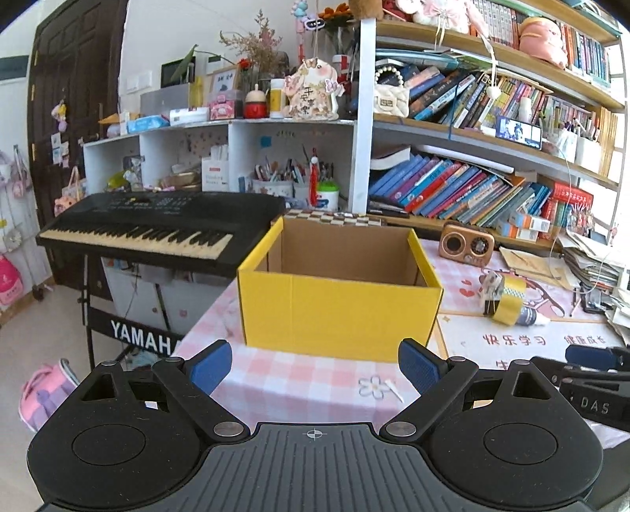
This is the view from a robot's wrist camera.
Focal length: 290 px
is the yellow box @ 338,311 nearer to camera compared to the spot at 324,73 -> yes
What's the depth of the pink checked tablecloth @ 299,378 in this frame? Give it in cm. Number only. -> 34.1
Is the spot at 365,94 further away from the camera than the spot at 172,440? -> yes
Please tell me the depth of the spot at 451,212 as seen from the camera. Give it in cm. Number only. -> 83.6
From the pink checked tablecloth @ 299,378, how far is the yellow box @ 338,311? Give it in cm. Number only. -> 9.6
